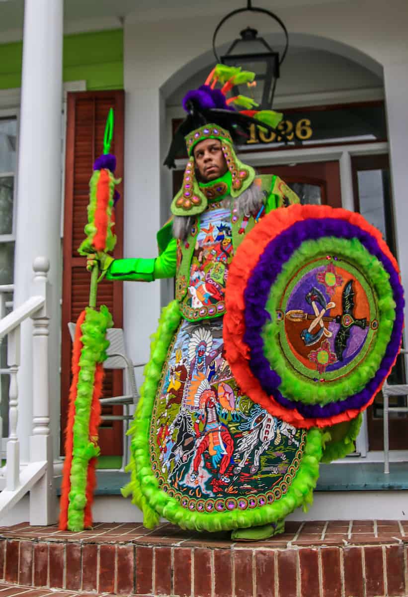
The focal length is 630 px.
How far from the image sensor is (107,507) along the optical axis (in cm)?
298

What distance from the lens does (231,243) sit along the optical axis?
270 centimetres

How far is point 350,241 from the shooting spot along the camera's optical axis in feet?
8.32

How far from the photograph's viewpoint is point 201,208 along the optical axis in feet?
9.12

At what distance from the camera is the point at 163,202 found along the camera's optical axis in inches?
178

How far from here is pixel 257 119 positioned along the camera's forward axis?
295 cm

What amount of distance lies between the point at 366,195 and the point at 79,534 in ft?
10.3

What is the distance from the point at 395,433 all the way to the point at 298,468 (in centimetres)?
201

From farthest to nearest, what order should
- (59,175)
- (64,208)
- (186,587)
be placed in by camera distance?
(64,208), (59,175), (186,587)

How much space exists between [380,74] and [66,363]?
2985 millimetres

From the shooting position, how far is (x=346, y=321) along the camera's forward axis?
2.52 metres

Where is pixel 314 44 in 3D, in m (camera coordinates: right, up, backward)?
(0.79, 1.82, -4.52)

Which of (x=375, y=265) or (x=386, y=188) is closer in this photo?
(x=375, y=265)

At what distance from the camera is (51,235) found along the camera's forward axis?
3277 mm

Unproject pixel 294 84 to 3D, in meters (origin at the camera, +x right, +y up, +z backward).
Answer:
(0.69, 1.61, -4.76)

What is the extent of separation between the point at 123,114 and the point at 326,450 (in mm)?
2921

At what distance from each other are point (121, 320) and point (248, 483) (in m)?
2.10

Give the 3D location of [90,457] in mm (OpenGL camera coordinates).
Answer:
(-503, -704, -2785)

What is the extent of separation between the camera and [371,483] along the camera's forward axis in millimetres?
2812

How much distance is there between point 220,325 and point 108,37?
3083mm

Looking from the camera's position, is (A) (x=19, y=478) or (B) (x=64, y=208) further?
(B) (x=64, y=208)

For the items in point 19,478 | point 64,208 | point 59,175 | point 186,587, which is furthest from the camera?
point 64,208
